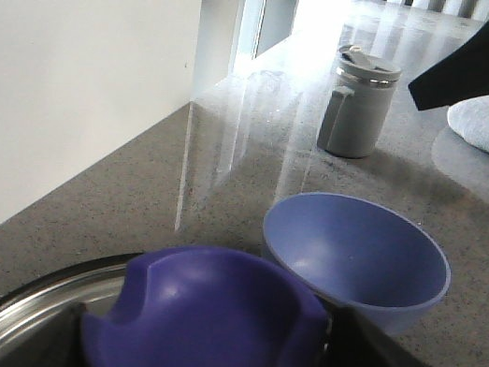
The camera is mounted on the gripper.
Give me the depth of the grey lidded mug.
Approx. 61.1 centimeters
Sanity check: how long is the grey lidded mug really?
Approx. 14.3 centimeters
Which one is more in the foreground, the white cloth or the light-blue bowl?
The light-blue bowl
